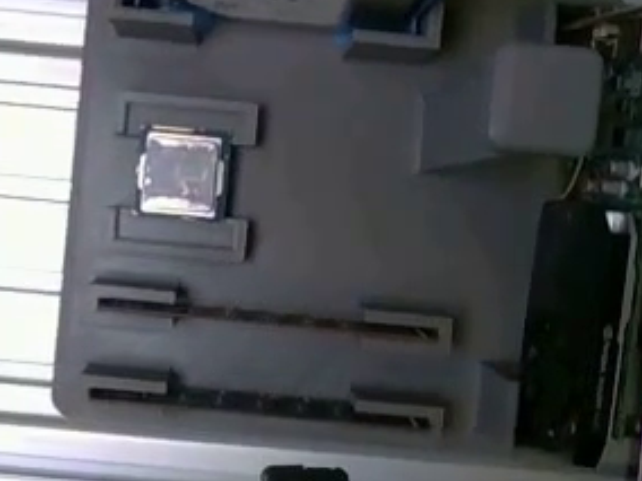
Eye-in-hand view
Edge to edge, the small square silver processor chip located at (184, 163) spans 0.034 m.
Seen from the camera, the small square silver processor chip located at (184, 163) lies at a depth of 0.358 m.
